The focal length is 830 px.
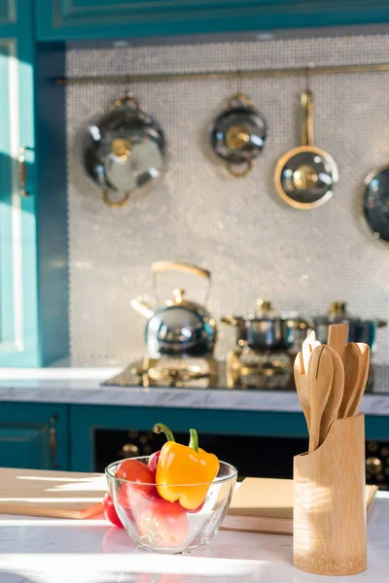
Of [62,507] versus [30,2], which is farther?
[30,2]

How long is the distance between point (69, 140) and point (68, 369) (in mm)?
839

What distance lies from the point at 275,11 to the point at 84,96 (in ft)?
2.67

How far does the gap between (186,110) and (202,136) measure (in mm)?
107

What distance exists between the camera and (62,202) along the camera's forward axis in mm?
2914

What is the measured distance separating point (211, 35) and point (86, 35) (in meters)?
0.39

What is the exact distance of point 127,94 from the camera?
290 centimetres

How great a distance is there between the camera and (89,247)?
296 centimetres

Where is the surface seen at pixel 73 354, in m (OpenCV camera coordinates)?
(-0.43, 0.23, 2.98)

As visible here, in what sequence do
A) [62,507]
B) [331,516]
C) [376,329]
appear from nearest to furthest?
[331,516]
[62,507]
[376,329]

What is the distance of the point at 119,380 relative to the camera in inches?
94.3

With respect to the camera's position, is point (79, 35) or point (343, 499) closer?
point (343, 499)

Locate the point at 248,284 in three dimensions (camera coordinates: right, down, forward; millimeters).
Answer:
(186, -25, 2854)

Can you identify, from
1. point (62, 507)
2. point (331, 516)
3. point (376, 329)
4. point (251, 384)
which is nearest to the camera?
point (331, 516)

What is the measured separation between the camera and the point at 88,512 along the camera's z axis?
1.25m

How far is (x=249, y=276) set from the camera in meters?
2.85

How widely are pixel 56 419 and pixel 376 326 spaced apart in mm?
1016

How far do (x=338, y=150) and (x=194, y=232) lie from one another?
56cm

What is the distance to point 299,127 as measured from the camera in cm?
278

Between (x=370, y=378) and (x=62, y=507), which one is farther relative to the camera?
(x=370, y=378)

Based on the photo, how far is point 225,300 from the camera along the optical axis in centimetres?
287

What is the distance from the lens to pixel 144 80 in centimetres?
286

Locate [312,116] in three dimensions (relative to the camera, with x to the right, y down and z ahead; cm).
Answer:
(39, -58, 276)
